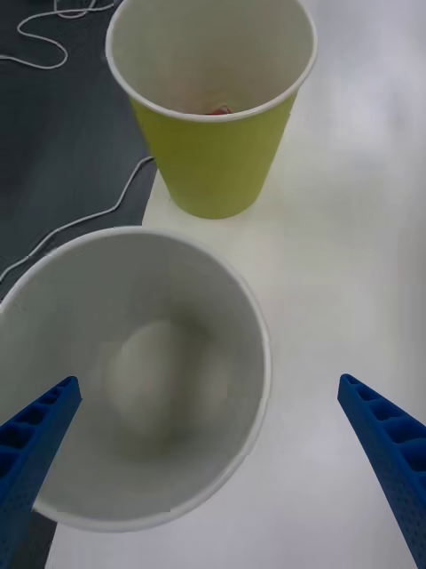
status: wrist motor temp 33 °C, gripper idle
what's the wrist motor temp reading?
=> 33 °C
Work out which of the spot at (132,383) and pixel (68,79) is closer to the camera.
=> The spot at (132,383) is the nearer one.
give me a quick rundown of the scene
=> Two open cups are on a white surface, a pale one close to the camera and a yellow-green one behind it with something red inside. A thin white cord runs over a dark area on the left. Two blue gripper fingers come in from the left and right edges.
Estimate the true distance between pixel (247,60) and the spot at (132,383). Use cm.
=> I'd say 43.6 cm.
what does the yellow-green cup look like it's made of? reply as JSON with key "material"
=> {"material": "paper"}
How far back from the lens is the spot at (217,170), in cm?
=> 38.9 cm.
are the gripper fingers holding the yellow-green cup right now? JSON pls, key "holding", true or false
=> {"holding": false}
